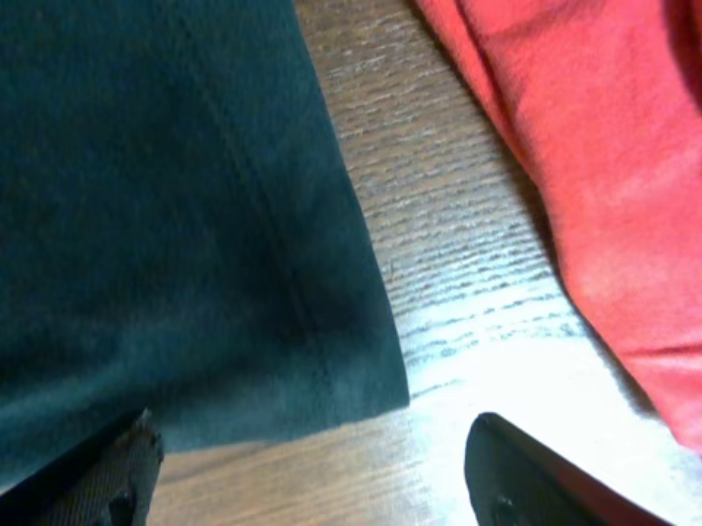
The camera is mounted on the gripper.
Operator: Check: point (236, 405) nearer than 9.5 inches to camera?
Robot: yes
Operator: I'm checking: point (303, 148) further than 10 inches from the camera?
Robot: no
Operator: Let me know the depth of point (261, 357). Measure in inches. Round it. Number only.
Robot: 5
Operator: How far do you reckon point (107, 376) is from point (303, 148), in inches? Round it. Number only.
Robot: 3
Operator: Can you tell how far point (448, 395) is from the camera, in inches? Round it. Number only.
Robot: 5
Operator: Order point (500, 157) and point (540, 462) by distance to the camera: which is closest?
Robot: point (540, 462)
